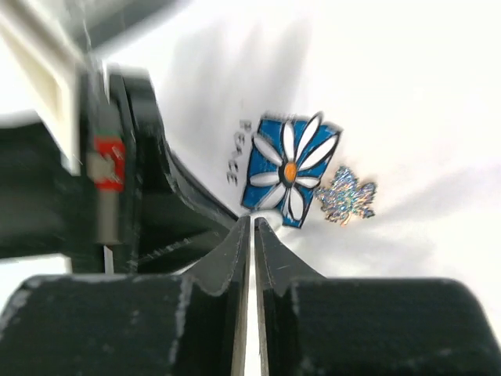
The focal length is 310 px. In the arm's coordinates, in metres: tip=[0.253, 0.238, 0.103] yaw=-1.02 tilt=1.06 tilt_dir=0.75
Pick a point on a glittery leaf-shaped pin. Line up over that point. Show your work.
Glittery leaf-shaped pin: at (347, 199)
Spot straight below the gripper: (289, 227)
Error right in the picture: about 0.041 m
Error up in the picture: about 0.019 m
Picture right, in the arm's axes = (cos(yaw), sin(yaw)) = (cos(-1.02), sin(-1.02)) = (0.523, -0.852)
Picture up, in the arm's axes = (-sin(yaw), cos(yaw)) = (0.852, 0.523)
Move = error right * picture right + error up * picture up = 0.041 * (0.523, -0.852) + 0.019 * (0.852, 0.523) = (0.038, -0.025) m
Target = tip + move = (0.253, 0.238) + (0.038, -0.025) = (0.291, 0.213) m
Length of the move = sqrt(0.038^2 + (-0.025)^2) = 0.045 m
Lined up already (within 0.02 m)? 0.045 >= 0.02, so no
